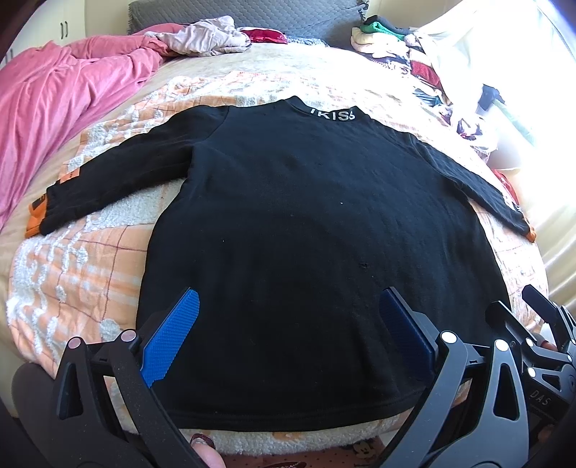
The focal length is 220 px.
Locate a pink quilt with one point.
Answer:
[54, 108]

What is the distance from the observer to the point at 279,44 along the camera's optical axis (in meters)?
1.111

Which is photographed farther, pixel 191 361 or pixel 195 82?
pixel 195 82

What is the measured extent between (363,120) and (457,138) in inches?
15.52

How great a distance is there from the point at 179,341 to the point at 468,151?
737 millimetres

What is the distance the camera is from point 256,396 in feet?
0.412

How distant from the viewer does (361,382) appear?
0.136m

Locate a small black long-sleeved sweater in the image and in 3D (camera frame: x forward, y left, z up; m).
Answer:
(306, 223), at (0.209, -0.018, 0.005)

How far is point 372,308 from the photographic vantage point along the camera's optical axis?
17.0 centimetres

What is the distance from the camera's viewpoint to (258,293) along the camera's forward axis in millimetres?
169

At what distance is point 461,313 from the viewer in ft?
0.580

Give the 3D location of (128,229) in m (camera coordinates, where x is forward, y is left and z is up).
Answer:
(0.187, 0.165, 0.000)

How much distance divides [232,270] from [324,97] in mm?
482

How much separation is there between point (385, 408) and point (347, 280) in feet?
0.392

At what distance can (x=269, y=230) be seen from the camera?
7.81 inches

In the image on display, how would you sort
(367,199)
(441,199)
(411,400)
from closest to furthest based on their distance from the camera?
(411,400) < (367,199) < (441,199)

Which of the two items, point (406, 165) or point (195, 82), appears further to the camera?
point (195, 82)

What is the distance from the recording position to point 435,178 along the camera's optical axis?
30.6 centimetres

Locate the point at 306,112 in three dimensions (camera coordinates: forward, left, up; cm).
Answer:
(35.9, -3.5, 20.9)
